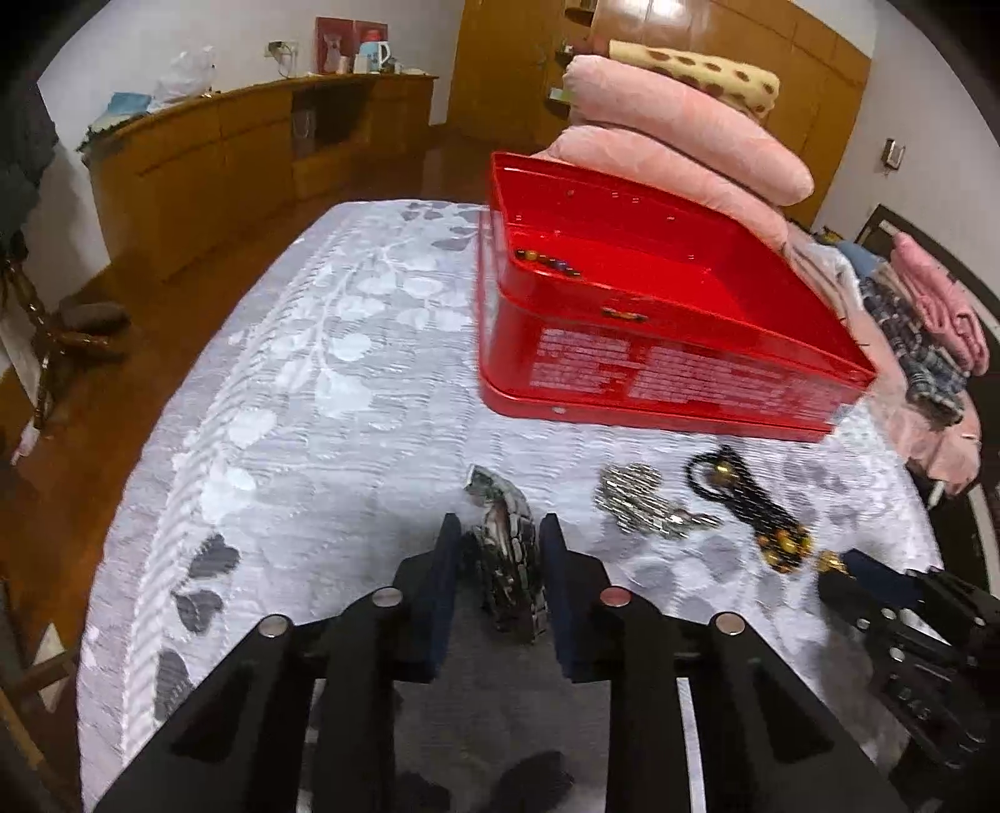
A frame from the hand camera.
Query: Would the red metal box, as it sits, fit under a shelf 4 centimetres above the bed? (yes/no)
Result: no
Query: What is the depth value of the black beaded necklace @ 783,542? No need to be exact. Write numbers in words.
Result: thirteen centimetres
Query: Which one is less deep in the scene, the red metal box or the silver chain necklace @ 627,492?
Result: the red metal box
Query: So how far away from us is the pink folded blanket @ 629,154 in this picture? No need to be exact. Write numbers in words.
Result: sixty-eight centimetres
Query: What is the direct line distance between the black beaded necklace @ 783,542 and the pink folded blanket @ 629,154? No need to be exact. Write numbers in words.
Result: eighty-eight centimetres
